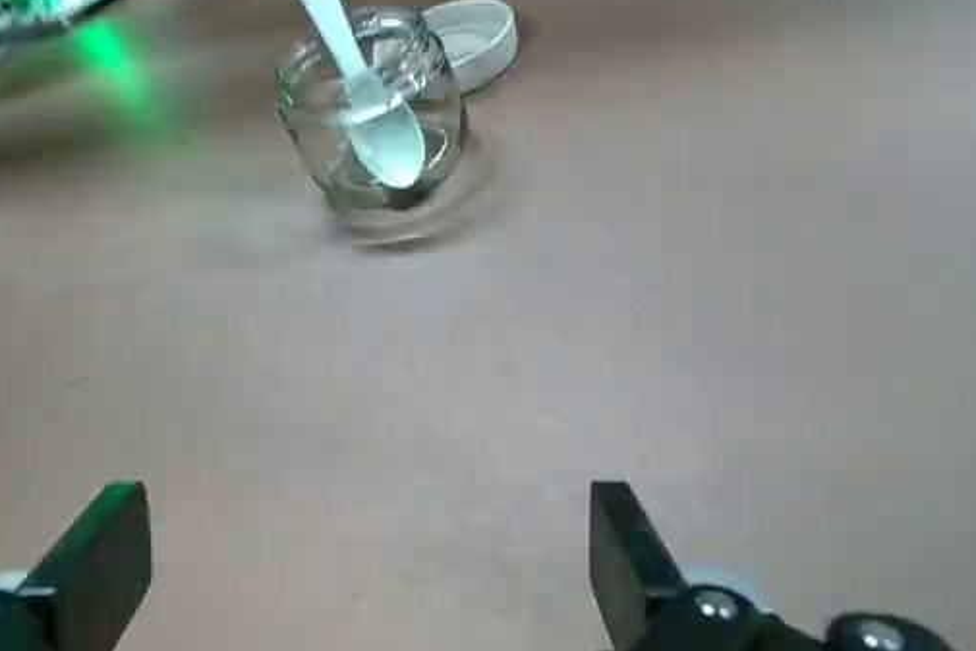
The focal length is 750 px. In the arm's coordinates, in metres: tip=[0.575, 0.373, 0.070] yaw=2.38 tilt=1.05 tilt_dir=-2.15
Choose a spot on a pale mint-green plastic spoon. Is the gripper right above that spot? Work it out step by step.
Pale mint-green plastic spoon: at (341, 47)
Spot straight below the gripper: (466, 627)
Offset right in the picture ≈ -0.025 m
Offset up in the picture ≈ 0.221 m
Picture right, in the arm's axes = (cos(yaw), sin(yaw)) = (cos(2.38), sin(2.38)) = (-0.724, 0.690)
Picture up, in the arm's axes = (-sin(yaw), cos(yaw)) = (-0.690, -0.724)
Move = offset right * picture right + offset up * picture up = -0.025 * (-0.724, 0.690) + 0.221 * (-0.690, -0.724) = (-0.134, -0.177) m
Goal = tip + move = (0.575, 0.373) + (-0.134, -0.177) = (0.441, 0.196) m
Length of the move = sqrt((-0.134)^2 + (-0.177)^2) = 0.222 m
Lined up (within 0.02 m)? 0.222 >= 0.02, so no
